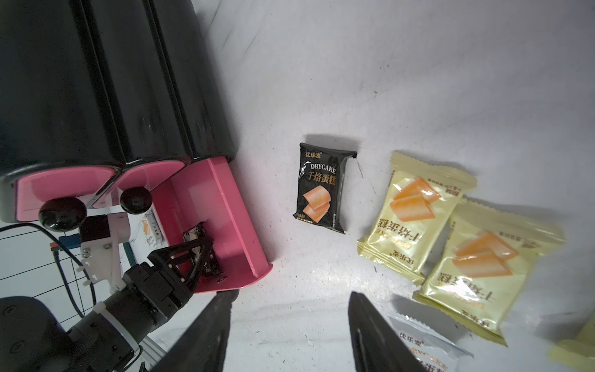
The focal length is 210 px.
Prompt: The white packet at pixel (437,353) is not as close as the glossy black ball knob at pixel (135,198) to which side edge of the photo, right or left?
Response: left

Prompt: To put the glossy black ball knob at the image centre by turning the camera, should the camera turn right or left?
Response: left

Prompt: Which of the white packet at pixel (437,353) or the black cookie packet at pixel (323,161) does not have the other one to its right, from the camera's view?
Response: the white packet

